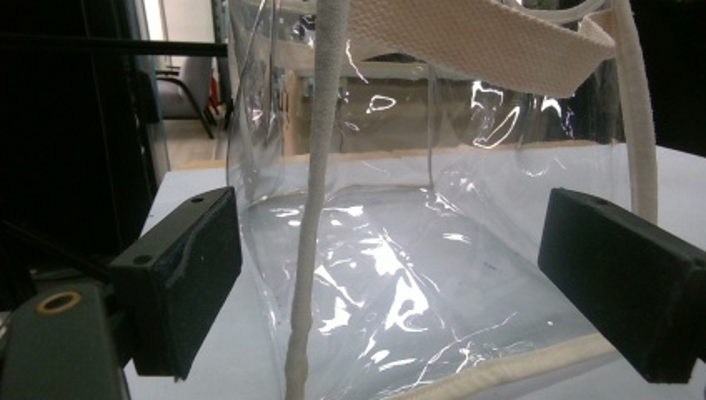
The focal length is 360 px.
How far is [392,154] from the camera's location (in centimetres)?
44.4

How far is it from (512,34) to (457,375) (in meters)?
0.144

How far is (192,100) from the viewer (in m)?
2.463

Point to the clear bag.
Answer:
(400, 250)

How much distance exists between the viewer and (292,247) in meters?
0.278

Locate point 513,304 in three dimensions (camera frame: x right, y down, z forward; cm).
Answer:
(10.3, 6.6, 22.7)

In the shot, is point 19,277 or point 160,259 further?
point 19,277

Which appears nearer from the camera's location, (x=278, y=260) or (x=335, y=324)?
(x=335, y=324)

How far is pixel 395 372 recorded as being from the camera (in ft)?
0.580

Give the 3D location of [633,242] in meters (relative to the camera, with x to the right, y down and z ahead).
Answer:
(0.061, 0.009, 0.077)

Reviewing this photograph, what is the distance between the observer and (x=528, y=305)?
225 millimetres

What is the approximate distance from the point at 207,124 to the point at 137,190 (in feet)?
5.251

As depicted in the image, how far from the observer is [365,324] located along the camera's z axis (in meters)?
0.207

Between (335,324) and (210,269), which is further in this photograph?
(335,324)

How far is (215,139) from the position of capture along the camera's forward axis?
2674 mm

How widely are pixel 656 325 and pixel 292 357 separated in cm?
11.1

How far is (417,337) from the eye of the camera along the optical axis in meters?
0.199

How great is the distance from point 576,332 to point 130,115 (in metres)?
1.202
